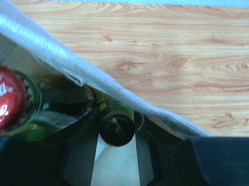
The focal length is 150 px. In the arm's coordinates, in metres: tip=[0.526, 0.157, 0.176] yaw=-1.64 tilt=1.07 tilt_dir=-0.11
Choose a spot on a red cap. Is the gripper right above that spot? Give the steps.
Red cap: at (10, 101)
Where the gripper would land: (117, 111)
Error right in the picture ≈ -0.045 m
Error up in the picture ≈ -0.003 m
Picture right, in the arm's axes = (cos(yaw), sin(yaw)) = (cos(-1.64), sin(-1.64)) = (-0.069, -0.998)
Picture up, in the arm's axes = (-sin(yaw), cos(yaw)) = (0.998, -0.069)
Move = error right × picture right + error up × picture up = -0.045 × (-0.069, -0.998) + (-0.003) × (0.998, -0.069) = (0.000, 0.045) m
New position = tip + move = (0.526, 0.157) + (0.000, 0.045) = (0.526, 0.202) m
Length of the move = √(0.000² + 0.045²) = 0.045 m
Lined up (within 0.02 m)? 0.045 ≥ 0.02, so no
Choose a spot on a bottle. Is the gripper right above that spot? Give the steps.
Bottle: at (117, 131)
Where the gripper would land: (117, 111)
Error right in the picture ≈ -0.001 m
Error up in the picture ≈ -0.017 m
Picture right, in the arm's axes = (cos(yaw), sin(yaw)) = (cos(-1.64), sin(-1.64)) = (-0.069, -0.998)
Picture up, in the arm's axes = (-sin(yaw), cos(yaw)) = (0.998, -0.069)
Move = error right × picture right + error up × picture up = -0.001 × (-0.069, -0.998) + (-0.017) × (0.998, -0.069) = (-0.017, 0.002) m
New position = tip + move = (0.526, 0.157) + (-0.017, 0.002) = (0.509, 0.159) m
Length of the move = √((-0.017)² + 0.002²) = 0.017 m
Lined up (within 0.02 m)? 0.017 < 0.02, so yes
